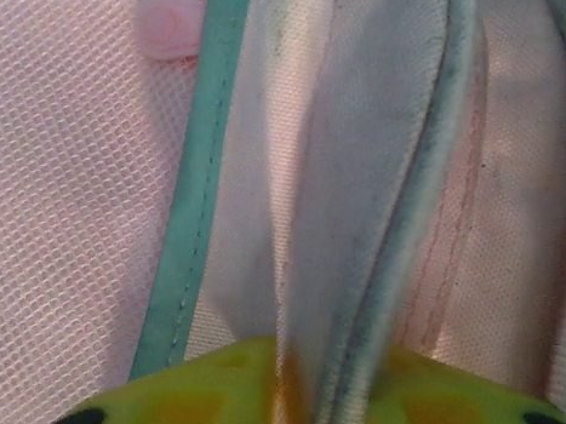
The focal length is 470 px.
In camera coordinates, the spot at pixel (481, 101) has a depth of 96mm.
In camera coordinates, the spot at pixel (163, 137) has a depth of 99mm.
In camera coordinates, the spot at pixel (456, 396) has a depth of 68mm.
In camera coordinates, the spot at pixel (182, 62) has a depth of 98mm.
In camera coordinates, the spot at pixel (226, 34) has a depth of 94mm.
